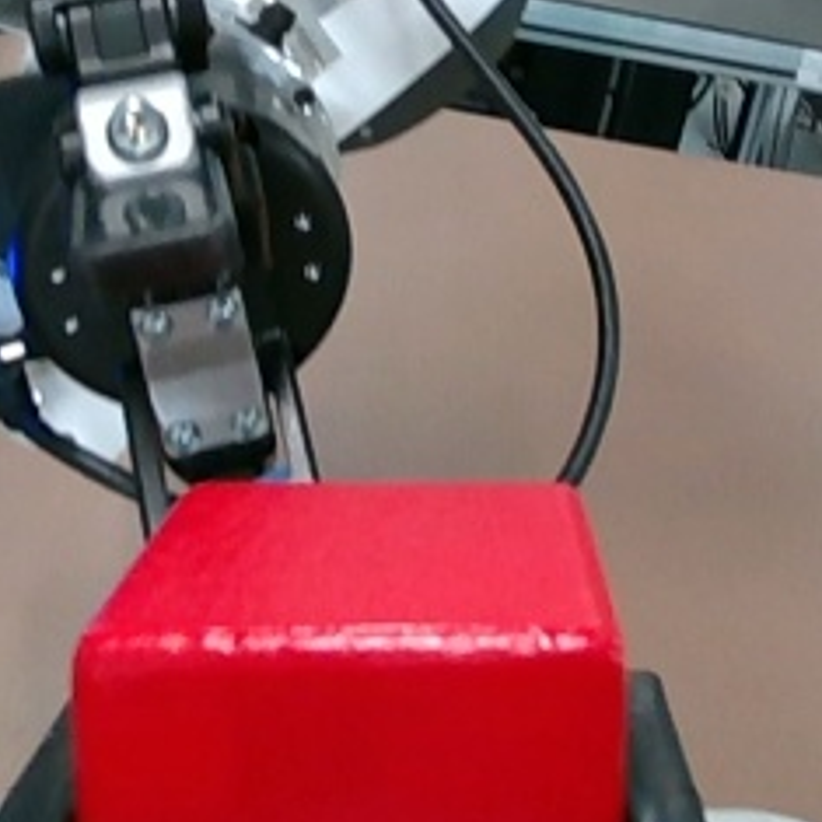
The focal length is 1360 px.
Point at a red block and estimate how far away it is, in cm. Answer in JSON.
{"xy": [348, 694], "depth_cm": 12.1}
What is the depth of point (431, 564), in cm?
13.8
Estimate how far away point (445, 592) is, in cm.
13.1
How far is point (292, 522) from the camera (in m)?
0.148
